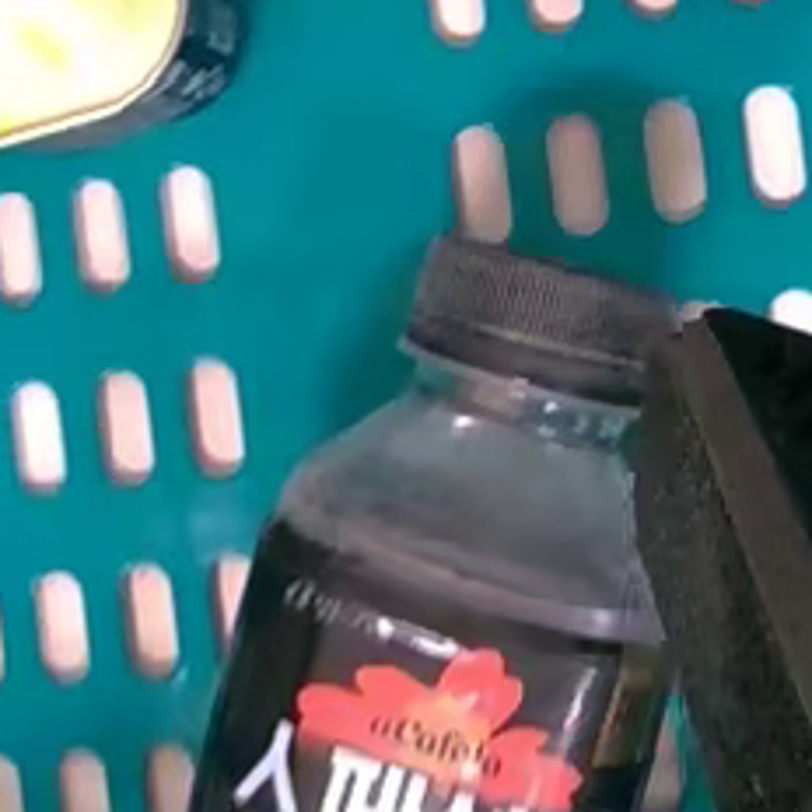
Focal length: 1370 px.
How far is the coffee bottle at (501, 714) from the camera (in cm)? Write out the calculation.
Actual size ≈ 6.2 cm
Endpoints: (234, 644), (651, 753)
Size in pixels = √((651 - 234)² + (753 - 644)²) = 431 px
Depth = focal length · actual size / size in pixels = 1370 · 6.2 / 431 = 19.7 cm
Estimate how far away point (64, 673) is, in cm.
26.9
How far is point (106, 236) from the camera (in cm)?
26.6
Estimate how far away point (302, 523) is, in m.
0.199
